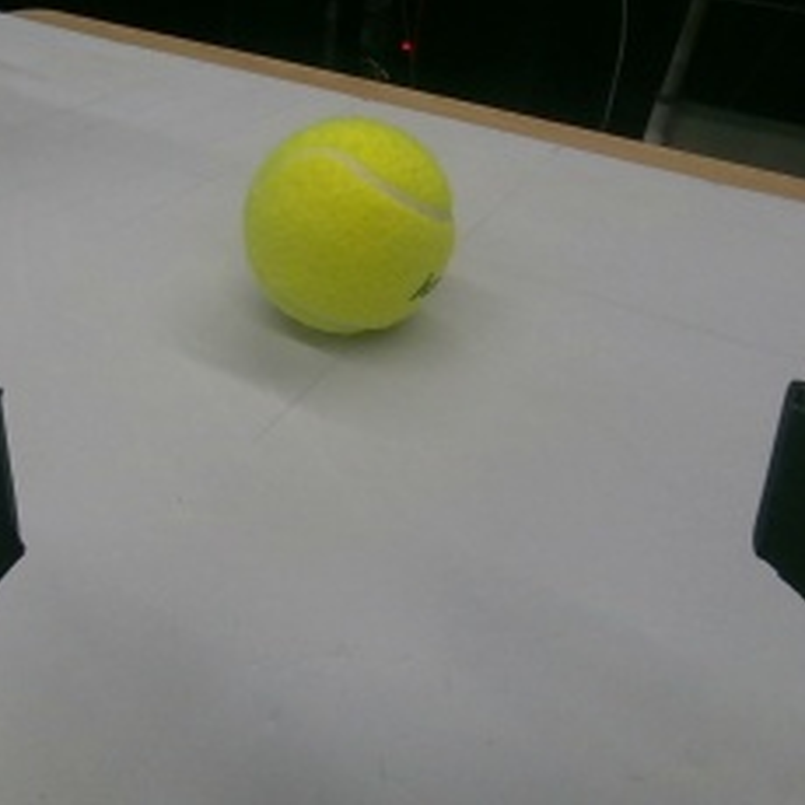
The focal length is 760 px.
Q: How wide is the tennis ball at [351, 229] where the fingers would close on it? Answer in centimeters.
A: roughly 6.1 centimeters
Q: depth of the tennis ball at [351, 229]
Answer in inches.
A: roughly 8.3 inches
